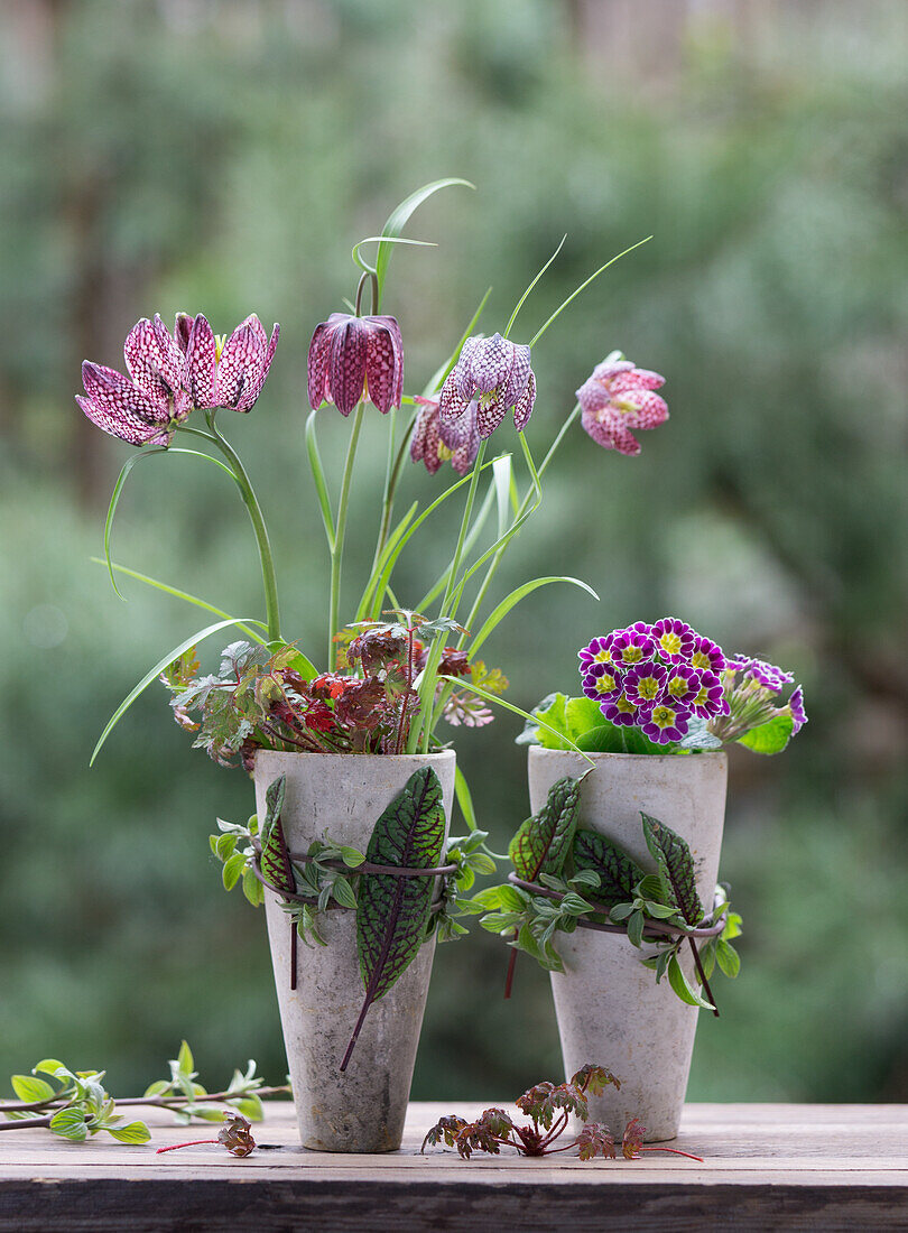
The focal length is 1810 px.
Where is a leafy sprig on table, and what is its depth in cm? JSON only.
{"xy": [547, 1123], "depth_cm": 75.9}
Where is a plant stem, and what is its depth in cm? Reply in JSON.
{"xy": [340, 532], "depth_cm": 80.8}
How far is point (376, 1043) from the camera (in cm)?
77.3
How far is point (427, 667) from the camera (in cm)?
78.7
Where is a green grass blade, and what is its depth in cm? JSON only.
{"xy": [160, 669], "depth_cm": 75.7}
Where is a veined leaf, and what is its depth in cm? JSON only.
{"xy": [397, 896], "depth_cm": 76.1}
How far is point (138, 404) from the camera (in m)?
0.76
